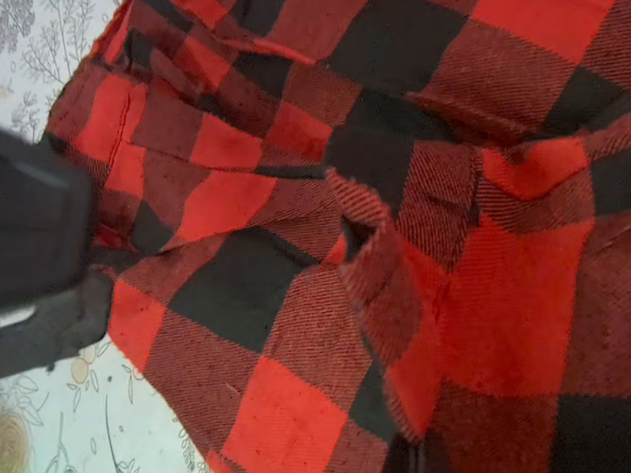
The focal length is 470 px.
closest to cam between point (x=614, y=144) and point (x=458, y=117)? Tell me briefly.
It's point (x=614, y=144).

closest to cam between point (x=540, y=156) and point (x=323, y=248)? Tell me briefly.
It's point (x=540, y=156).

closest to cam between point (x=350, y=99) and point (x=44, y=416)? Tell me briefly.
It's point (x=350, y=99).

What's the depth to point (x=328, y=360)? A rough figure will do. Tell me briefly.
155 mm from the camera.

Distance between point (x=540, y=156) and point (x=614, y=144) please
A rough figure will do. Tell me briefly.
Just about 21 mm.

